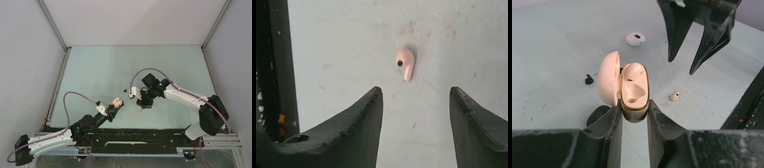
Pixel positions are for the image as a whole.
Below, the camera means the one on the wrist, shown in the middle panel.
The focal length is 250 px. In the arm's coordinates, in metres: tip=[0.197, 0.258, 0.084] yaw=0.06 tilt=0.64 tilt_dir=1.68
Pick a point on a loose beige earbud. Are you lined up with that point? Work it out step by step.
Loose beige earbud: pixel (405, 62)
Going straight down, the gripper lands at: (419, 60)
Gap right in the image: about -0.012 m
Gap up in the image: about -0.002 m
Image right, in the arm's axes = (cos(yaw), sin(yaw)) = (cos(0.06), sin(0.06)) = (0.998, 0.060)
Image up, in the arm's axes = (-sin(yaw), cos(yaw)) = (-0.060, 0.998)
Move = gap right * image right + gap up * image up = -0.012 * (0.998, 0.060) + (-0.002) * (-0.060, 0.998) = (-0.012, -0.003) m
New position = tip + move = (0.197, 0.258) + (-0.012, -0.003) = (0.185, 0.255) m
Length of the move = sqrt((-0.012)^2 + (-0.003)^2) = 0.012 m
Lined up (within 0.02 m)? 0.012 < 0.02, so yes
